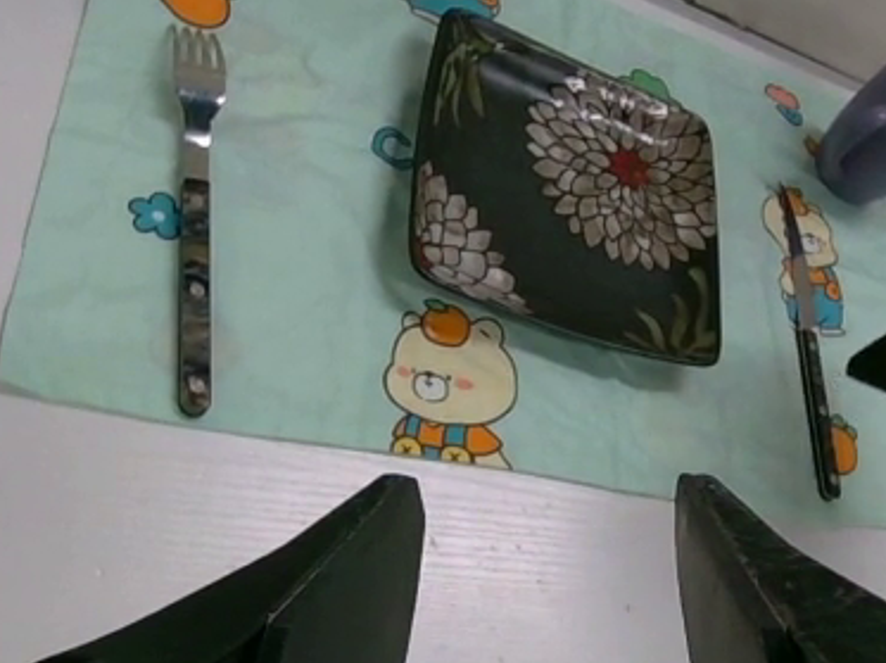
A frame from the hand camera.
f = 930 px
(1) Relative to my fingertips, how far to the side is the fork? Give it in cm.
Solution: 16.6 cm left
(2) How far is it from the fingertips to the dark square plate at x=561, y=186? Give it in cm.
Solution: 41.8 cm
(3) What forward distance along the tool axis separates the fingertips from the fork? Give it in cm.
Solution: 22.6 cm
